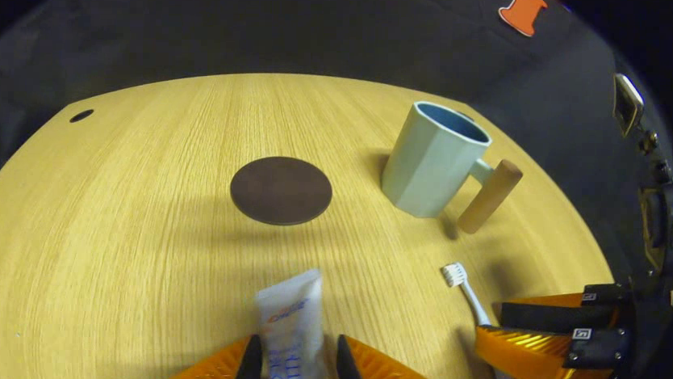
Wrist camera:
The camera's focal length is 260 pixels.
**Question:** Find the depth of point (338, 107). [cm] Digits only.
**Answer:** 44.3

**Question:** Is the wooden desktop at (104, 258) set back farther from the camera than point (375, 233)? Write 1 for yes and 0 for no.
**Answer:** 0

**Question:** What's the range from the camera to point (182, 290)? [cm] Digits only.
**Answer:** 14.7

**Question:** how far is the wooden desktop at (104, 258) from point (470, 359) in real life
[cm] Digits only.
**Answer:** 33.0

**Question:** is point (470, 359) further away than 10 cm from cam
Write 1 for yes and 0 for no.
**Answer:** 1

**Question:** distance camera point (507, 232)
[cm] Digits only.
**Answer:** 29.9

